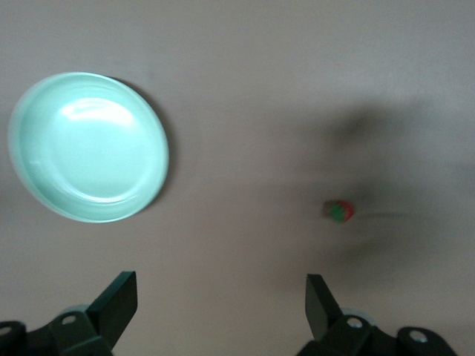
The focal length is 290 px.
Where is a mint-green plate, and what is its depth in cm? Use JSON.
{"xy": [87, 144], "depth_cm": 39.2}
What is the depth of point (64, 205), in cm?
40.0
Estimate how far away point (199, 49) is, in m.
0.369
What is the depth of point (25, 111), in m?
0.365
